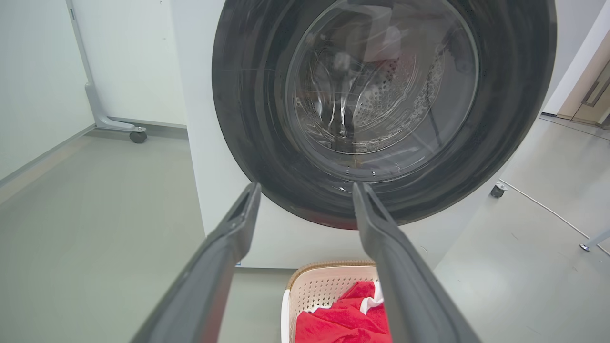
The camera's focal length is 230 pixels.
**Give an estimate of the distance between the spot at pixel 387,124 and the spot at pixel 134,283. Use mm.**
650 millimeters.

**Give an estimate of the distance between the spot at pixel 441,123 and the spot at pixel 279,232. Use mm.**
386 millimeters.

**Give an estimate of the distance between the spot at pixel 90,178 and the spot at pixel 526,201. Use mm.**
1948 millimeters.

**Depth to the spot at pixel 90,178, please. Use mm.**
740 millimeters.

**depth from camera for the spot at pixel 441,123
Use mm.**
405 millimeters.

